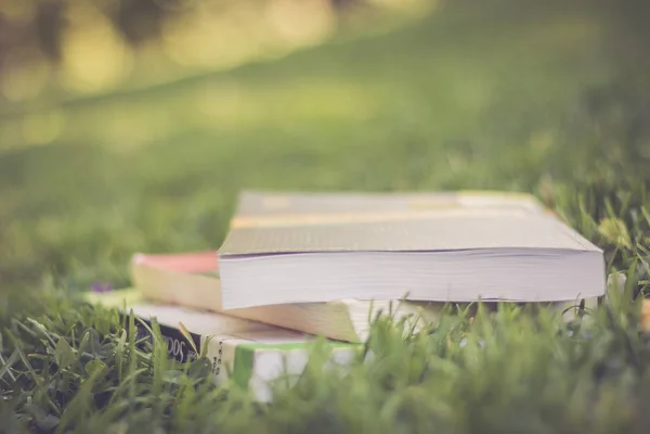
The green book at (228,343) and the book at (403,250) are 69 mm apart.
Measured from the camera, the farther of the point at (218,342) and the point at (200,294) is the point at (200,294).
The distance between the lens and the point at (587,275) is 398 mm.
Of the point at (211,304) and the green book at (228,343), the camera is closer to the green book at (228,343).
